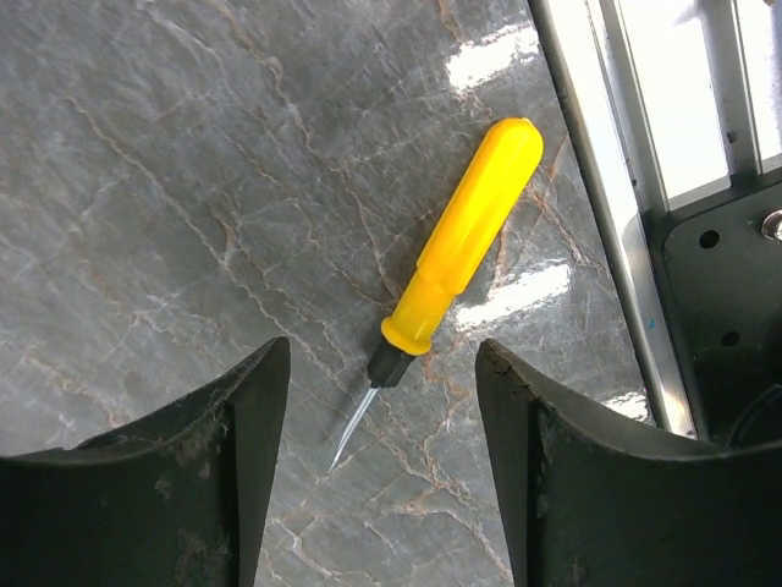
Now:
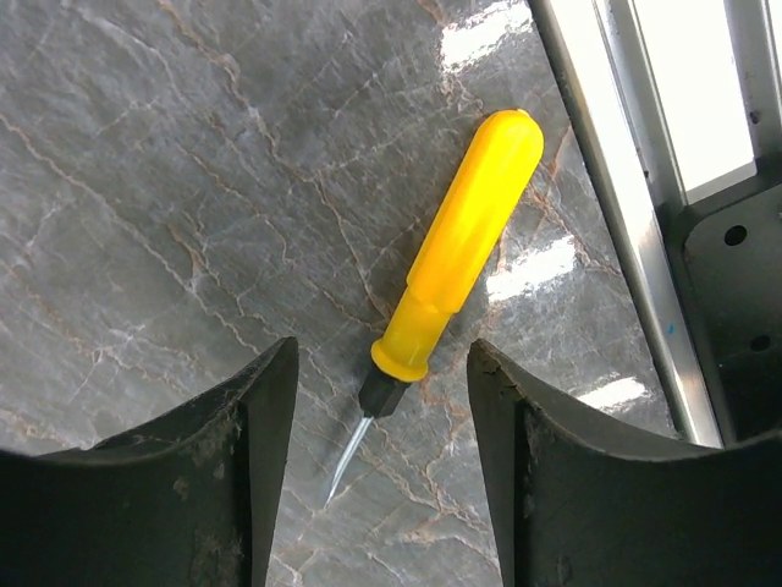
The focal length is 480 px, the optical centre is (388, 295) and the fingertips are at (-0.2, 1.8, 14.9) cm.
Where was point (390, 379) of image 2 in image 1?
[397, 351]
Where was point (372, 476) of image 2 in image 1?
[373, 447]
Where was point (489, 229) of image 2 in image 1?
[491, 222]
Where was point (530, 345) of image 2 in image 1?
[524, 331]
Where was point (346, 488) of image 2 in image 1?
[348, 457]
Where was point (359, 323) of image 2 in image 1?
[371, 302]
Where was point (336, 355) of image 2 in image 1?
[349, 330]
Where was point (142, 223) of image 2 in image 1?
[185, 200]
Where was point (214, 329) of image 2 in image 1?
[241, 300]
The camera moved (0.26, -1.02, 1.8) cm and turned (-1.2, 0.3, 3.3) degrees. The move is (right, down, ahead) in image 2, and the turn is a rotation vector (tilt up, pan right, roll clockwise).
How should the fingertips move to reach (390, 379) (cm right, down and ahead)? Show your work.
In image 1: (397, 351)
Lens distortion: small
With the camera's turn undone = (397, 351) rotated by (1.2, -0.3, -3.3) degrees = (397, 340)
Parallax in y = 340 - 379 = -39 px
Pixels from centre = 340 - 295 = 45 px
Depth = (focal length * move down - pixels from centre * move ahead) / parallax = (480 * (-1.02) - 45 * 1.8) / (-39) = (-489.6 - 81) / (-39) = -570.6 / (-39) = 14.6 cm
Right of the camera = (x - centre x) * depth / focal length = (390 - 388) * 14.6 / 480 = 0.1 cm
Down from the camera = (y - centre y) * depth / focal length = (379 - 295) * 14.6 / 480 = 2.6 cm
Offset = (right, down, depth) - fingertips = (0.1, 2.6, 14.6) - (-0.2, 1.8, 14.9) = (0.3, 0.8, -0.3) cm
Between the fingers? yes
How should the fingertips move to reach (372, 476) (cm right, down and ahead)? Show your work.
In image 1: (373, 447)
Lens distortion: small
With the camera's turn undone = (373, 447) rotated by (1.2, -0.3, -3.3) degrees = (379, 437)
Parallax in y = 437 - 476 = -39 px
Pixels from centre = 437 - 295 = 142 px
Depth = (focal length * move down - pixels from centre * move ahead) / parallax = (480 * (-1.02) - 142 * 1.8) / (-39) = (-489.6 - 255.6) / (-39) = -745.2 / (-39) = 19.1 cm
Right of the camera = (x - centre x) * depth / focal length = (372 - 388) * 19.1 / 480 = -0.6 cm
Down from the camera = (y - centre y) * depth / focal length = (476 - 295) * 19.1 / 480 = 7.2 cm
Offset = (right, down, depth) - fingertips = (-0.6, 7.2, 19.1) - (-0.2, 1.8, 14.9) = (-0.4, 5.4, 4.2) cm
Between the fingers? no
